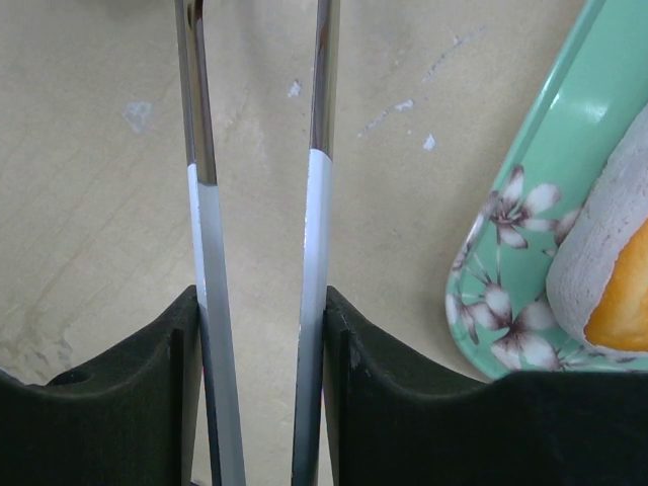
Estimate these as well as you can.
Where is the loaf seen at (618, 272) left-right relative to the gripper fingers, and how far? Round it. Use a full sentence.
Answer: Relative to the jaws, the side-to-side position of the loaf seen at (618, 272) is 14 centimetres right.
